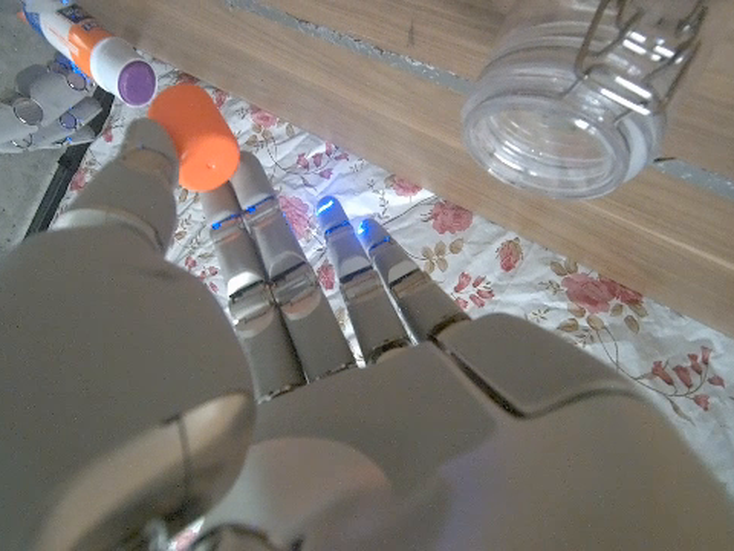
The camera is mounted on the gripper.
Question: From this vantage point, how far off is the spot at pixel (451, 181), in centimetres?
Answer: Somewhere near 47.5 centimetres.

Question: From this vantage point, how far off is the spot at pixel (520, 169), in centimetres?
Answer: Somewhere near 17.9 centimetres.

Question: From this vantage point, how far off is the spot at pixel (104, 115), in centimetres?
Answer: Somewhere near 68.2 centimetres.

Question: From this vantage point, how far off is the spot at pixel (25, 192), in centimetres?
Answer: Somewhere near 65.9 centimetres.

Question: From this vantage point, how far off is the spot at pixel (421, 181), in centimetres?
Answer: Somewhere near 52.9 centimetres.

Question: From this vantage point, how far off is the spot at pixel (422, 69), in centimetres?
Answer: Somewhere near 29.8 centimetres.

